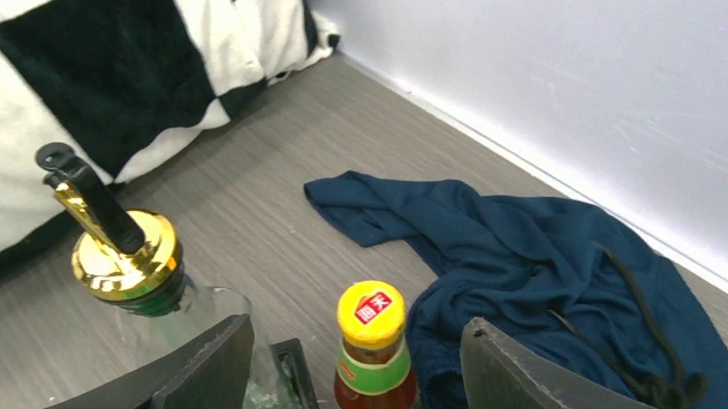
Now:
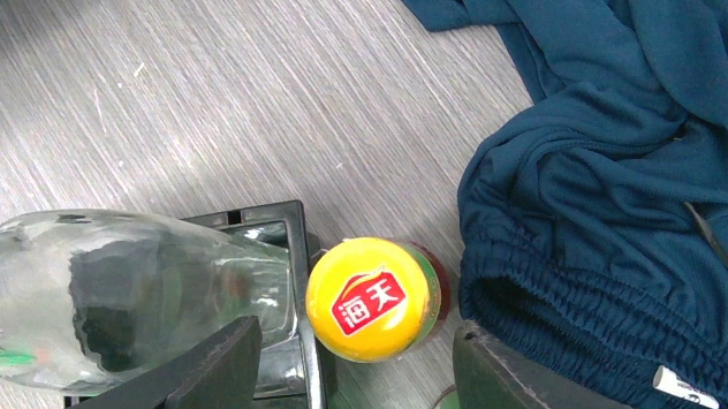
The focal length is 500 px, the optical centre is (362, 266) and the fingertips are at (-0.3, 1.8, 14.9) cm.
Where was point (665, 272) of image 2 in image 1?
[555, 357]
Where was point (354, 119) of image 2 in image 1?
[320, 306]
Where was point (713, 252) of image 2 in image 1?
[579, 339]
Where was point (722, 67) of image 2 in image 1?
[540, 234]
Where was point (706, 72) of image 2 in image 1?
[532, 237]
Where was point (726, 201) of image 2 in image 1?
[565, 293]
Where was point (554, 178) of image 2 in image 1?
[465, 311]
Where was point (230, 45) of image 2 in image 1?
[225, 271]
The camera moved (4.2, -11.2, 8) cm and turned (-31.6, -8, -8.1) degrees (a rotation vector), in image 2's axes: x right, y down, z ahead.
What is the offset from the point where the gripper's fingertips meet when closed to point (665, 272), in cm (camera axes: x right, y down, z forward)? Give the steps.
Match in image 1: (555, 357)
Lens distortion: small
With the camera's turn undone = (555, 357) rotated by (31.6, 8, 8.1) degrees = (656, 105)
Parallax in y = 105 - 272 = -167 px
Pixels from centre = 105 - 266 = -161 px
Depth = (focal length · move down - pixels from centre · move ahead) / parallax = (500 · (-11.2) - (-161) · 8) / (-167) = (-5600 - (-1288)) / (-167) = -4312 / (-167) = 25.8 cm
Right of the camera ≈ 15.8 cm
Down from the camera ≈ 0.3 cm
From the fingertips = (right, down, depth) - fingertips = (15.8, 0.3, 25.8) - (-0.3, 1.8, 14.9) = (16.1, -1.5, 10.9) cm
Between the fingers? no
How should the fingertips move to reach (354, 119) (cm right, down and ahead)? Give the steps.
Match in image 1: (320, 306)
Lens distortion: small
With the camera's turn undone = (320, 306) rotated by (31.6, 8, 8.1) degrees = (407, 10)
Parallax in y = 10 - 119 = -109 px
Pixels from centre = 10 - 266 = -256 px
Depth = (focal length · move down - pixels from centre · move ahead) / parallax = (500 · (-11.2) - (-256) · 8) / (-109) = (-5600 - (-2048)) / (-109) = -3552 / (-109) = 32.6 cm
Right of the camera = (x - centre x) · depth / focal length = (354 - 362) · 32.6 / 500 = -0.5 cm
Down from the camera = (y - centre y) · depth / focal length = (119 - 266) · 32.6 / 500 = -9.6 cm
From the fingertips = (right, down, depth) - fingertips = (-0.5, -9.6, 32.6) - (-0.3, 1.8, 14.9) = (-0.2, -11.4, 17.7) cm
Between the fingers? no
